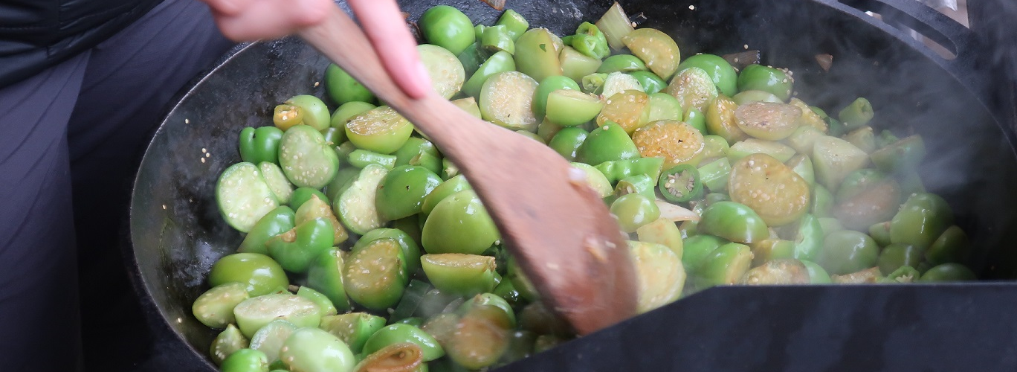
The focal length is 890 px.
farther one between the point at (875, 109) and the green tomato at (405, 336):
point at (875, 109)
distance between the green tomato at (405, 336) and the point at (535, 263) (cm):
10
greater camera distance (the point at (452, 140), the point at (870, 45)):
point at (870, 45)
the point at (535, 263) distance from lens (cm):
42
